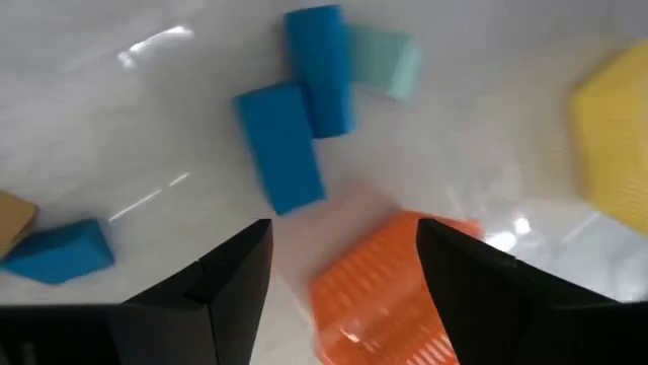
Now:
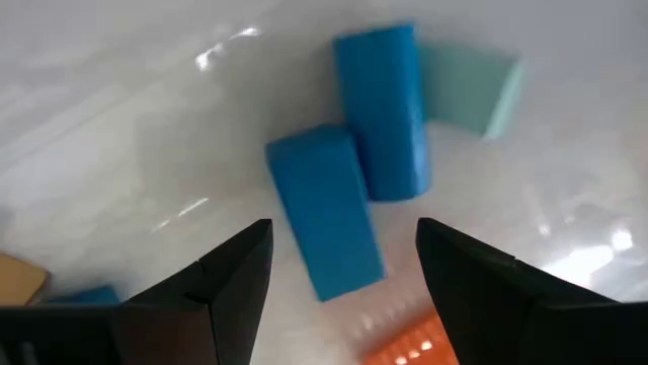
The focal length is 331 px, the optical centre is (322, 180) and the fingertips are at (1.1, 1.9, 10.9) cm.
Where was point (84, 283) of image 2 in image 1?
[70, 217]
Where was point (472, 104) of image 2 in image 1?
[383, 69]
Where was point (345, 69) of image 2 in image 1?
[295, 37]
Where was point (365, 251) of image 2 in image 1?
[314, 175]
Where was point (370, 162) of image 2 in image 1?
[314, 108]
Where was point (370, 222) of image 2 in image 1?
[314, 155]
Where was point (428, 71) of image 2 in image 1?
[351, 45]
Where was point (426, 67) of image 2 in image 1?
[350, 42]
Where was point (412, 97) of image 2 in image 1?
[341, 60]
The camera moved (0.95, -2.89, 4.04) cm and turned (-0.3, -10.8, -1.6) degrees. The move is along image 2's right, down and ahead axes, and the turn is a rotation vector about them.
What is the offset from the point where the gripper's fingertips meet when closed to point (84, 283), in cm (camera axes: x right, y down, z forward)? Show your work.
In image 1: (70, 217)
Lens distortion: small
Corrected for the turn = (70, 217) rotated by (0.3, 10.8, 1.6) degrees = (156, 206)
Shift in y = 206 − 283 = -77 px
Pixels from centre = 206 − 180 = 26 px
Depth = (focal length × move down − pixels from centre × move ahead) / shift = (331 × (-2.89) − 26 × 4.04) / (-77) = (-956.59 − 105.04) / (-77) = -1061.63 / (-77) = 13.8 cm
Right of the camera = (x − centre x) × depth / focal length = (84 − 322) × 13.8 / 331 = -9.9 cm
Down from the camera = (y − centre y) × depth / focal length = (283 − 180) × 13.8 / 331 = 4.3 cm
From the fingertips = (right, down, depth) − fingertips = (-9.9, 4.3, 13.8) − (1.1, 1.9, 10.9) = (-11.0, 2.4, 2.9) cm
Would closing now pinch that exact spot? no
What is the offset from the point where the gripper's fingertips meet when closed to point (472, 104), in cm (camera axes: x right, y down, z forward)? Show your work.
In image 1: (383, 69)
Lens distortion: small
Corrected for the turn = (383, 69) rotated by (0.3, 10.8, 1.6) degrees = (454, 64)
Shift in y = 64 − 104 = -40 px
Pixels from centre = 64 − 180 = -116 px
Depth = (focal length × move down − pixels from centre × move ahead) / shift = (331 × (-2.89) − (-116) × 4.04) / (-40) = (-956.59 − (-468.64)) / (-40) = -487.95 / (-40) = 12.2 cm
Right of the camera = (x − centre x) × depth / focal length = (472 − 322) × 12.2 / 331 = 5.5 cm
Down from the camera = (y − centre y) × depth / focal length = (104 − 180) × 12.2 / 331 = -2.8 cm
From the fingertips = (right, down, depth) − fingertips = (5.5, -2.8, 12.2) − (1.1, 1.9, 10.9) = (4.4, -4.7, 1.3) cm
Would closing now pinch that exact spot? no
